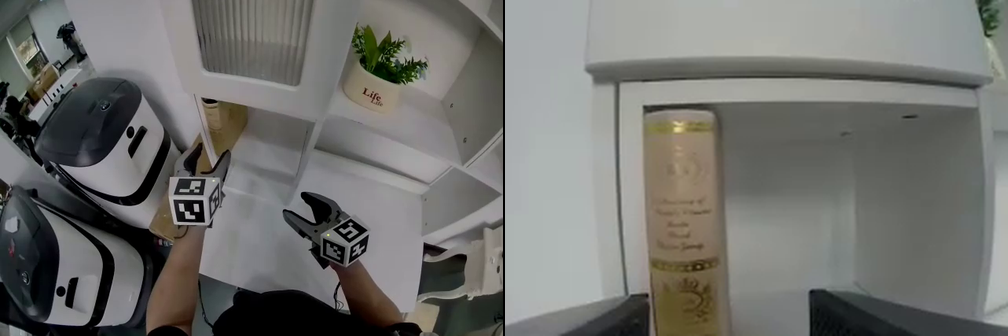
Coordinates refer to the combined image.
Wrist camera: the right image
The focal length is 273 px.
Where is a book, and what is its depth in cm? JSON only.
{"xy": [687, 274], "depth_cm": 15.0}
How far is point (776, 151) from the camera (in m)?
0.419
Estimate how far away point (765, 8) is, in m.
0.154
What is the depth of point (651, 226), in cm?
15.3
